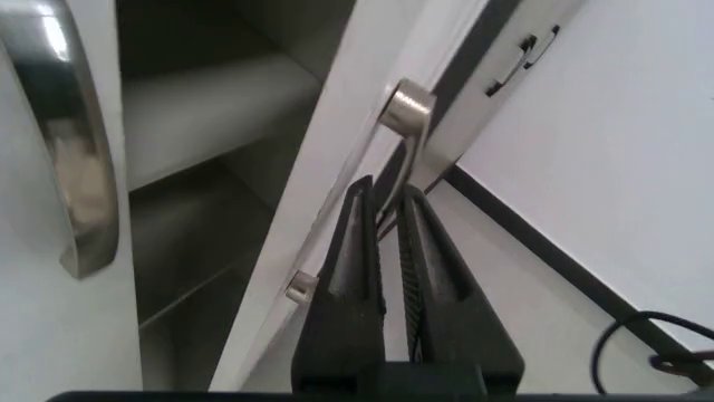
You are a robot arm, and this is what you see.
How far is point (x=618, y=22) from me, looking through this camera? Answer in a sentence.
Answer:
From the viewpoint of this photo, point (x=618, y=22) is 81.1 centimeters away.
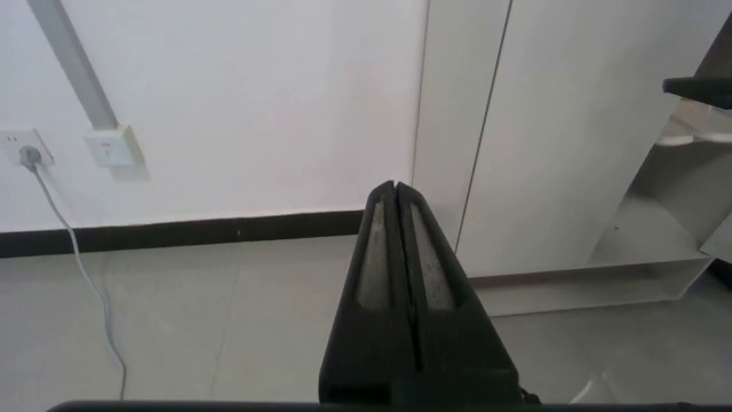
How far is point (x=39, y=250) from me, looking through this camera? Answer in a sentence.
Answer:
From the viewpoint of this photo, point (x=39, y=250) is 69.6 centimeters away.
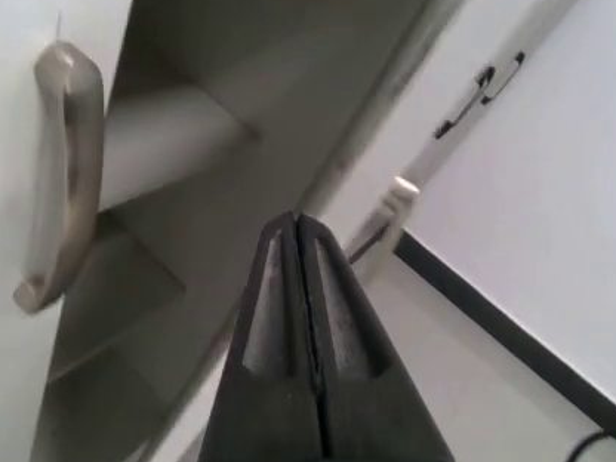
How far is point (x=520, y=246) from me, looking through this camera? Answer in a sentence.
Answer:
From the viewpoint of this photo, point (x=520, y=246) is 116.0 centimeters away.
